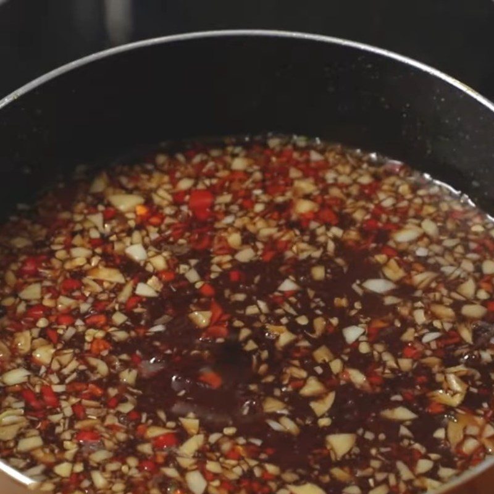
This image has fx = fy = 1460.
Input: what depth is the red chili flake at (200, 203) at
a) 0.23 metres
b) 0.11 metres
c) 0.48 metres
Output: c
